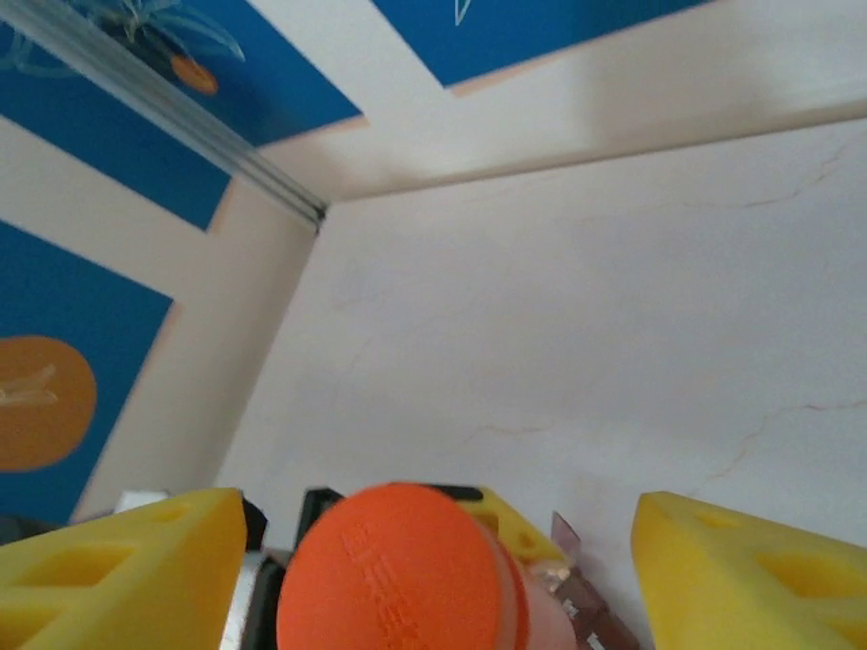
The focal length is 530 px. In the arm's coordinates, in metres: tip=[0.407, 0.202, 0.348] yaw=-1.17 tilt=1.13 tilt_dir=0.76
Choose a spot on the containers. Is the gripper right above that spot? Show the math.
Containers: pixel (598, 610)
Where the gripper would land: (497, 532)
Error right in the image ≈ -0.095 m (measured in the arm's xy plane; from this camera angle, the point appears right of the landing spot)
Error up in the image ≈ 0.001 m
Image right, in the arm's axes = (cos(yaw), sin(yaw)) = (cos(-1.17), sin(-1.17)) = (0.390, -0.921)
Image up, in the arm's axes = (-sin(yaw), cos(yaw)) = (0.921, 0.390)
Move = error right · image right + error up · image up = -0.095 · (0.390, -0.921) + 0.001 · (0.921, 0.390) = (-0.036, 0.088) m
New position = tip + move = (0.407, 0.202) + (-0.036, 0.088) = (0.371, 0.290) m
Distance to move = √((-0.036)² + 0.088²) = 0.095 m
Lined up (within 0.02 m)? 0.095 ≥ 0.02, so no
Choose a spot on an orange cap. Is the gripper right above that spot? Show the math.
Orange cap: pixel (393, 577)
Where the gripper would land: (497, 532)
Error right in the image ≈ -0.019 m
Error up in the image ≈ -0.008 m
Image right, in the arm's axes = (cos(yaw), sin(yaw)) = (cos(-1.17), sin(-1.17)) = (0.390, -0.921)
Image up, in the arm's axes = (-sin(yaw), cos(yaw)) = (0.921, 0.390)
Move = error right · image right + error up · image up = -0.019 · (0.390, -0.921) + (-0.008) · (0.921, 0.390) = (-0.015, 0.014) m
New position = tip + move = (0.407, 0.202) + (-0.015, 0.014) = (0.392, 0.216) m
Distance to move = √((-0.015)² + 0.014²) = 0.021 m
Lined up (within 0.02 m)? 0.021 ≥ 0.02, so no
